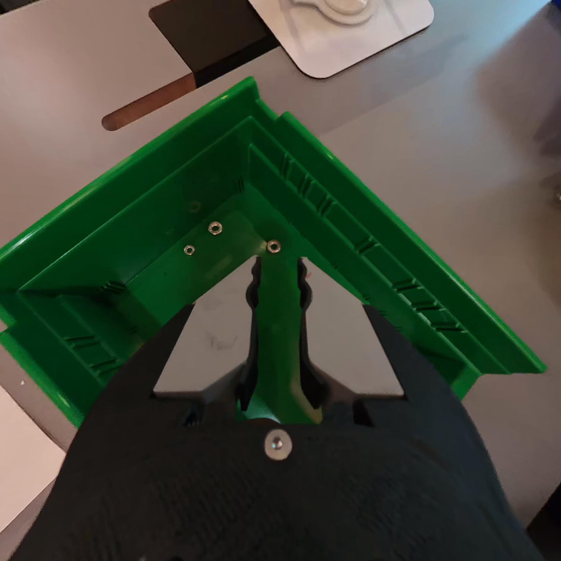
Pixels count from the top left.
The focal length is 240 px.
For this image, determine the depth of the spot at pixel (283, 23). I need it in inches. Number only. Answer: 11.5
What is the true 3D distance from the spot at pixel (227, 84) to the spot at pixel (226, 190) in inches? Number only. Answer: 5.7
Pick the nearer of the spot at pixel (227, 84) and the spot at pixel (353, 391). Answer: spot at pixel (353, 391)
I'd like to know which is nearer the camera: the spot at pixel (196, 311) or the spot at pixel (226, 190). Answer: spot at pixel (196, 311)
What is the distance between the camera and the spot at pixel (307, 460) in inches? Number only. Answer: 1.9
